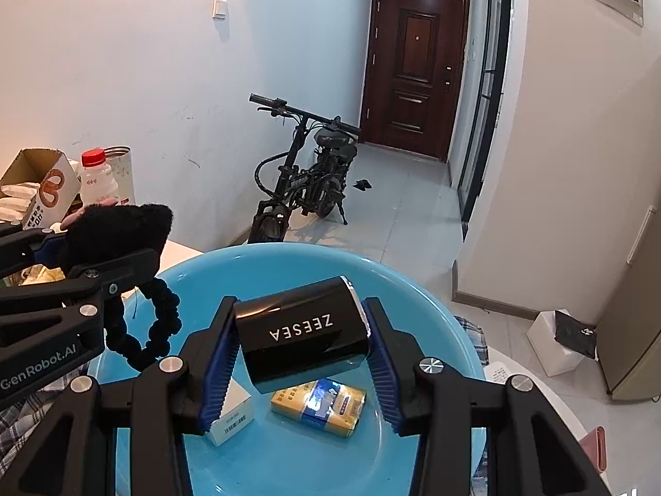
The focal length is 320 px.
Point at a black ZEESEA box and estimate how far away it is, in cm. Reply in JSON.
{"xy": [300, 333], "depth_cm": 9.4}
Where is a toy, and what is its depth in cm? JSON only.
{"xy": [115, 230], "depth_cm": 13.0}
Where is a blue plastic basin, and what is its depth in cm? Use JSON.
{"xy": [300, 482], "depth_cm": 21.0}
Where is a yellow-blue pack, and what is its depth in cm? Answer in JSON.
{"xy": [318, 405], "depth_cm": 26.5}
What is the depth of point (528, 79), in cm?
92.3
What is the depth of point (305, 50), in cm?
191.0
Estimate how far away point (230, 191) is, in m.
1.605
